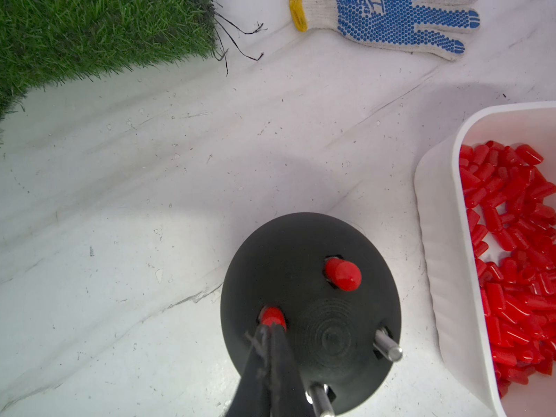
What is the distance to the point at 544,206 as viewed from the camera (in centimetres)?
23.8

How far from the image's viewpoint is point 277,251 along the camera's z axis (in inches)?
5.11

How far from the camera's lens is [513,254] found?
244 mm

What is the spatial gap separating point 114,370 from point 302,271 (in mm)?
208

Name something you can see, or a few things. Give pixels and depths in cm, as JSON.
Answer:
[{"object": "white tray", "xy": [433, 252], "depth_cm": 22.0}]

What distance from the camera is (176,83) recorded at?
23.4 centimetres

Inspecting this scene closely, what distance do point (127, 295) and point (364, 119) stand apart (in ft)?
0.932

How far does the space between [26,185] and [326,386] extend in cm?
29.3

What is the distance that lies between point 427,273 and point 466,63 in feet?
0.740

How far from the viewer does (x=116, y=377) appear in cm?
20.6

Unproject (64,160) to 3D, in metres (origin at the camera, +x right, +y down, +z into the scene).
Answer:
(-0.203, -0.042, 0.218)

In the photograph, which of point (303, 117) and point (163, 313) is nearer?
point (163, 313)

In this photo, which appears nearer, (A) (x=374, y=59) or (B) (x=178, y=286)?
(B) (x=178, y=286)

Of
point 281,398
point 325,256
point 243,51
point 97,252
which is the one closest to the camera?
point 281,398

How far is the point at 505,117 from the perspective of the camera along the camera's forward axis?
20.5 cm

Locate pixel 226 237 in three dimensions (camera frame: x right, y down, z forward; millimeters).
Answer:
(-50, 26, 225)

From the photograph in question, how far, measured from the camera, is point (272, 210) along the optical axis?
0.760 ft

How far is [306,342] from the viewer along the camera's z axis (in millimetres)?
110
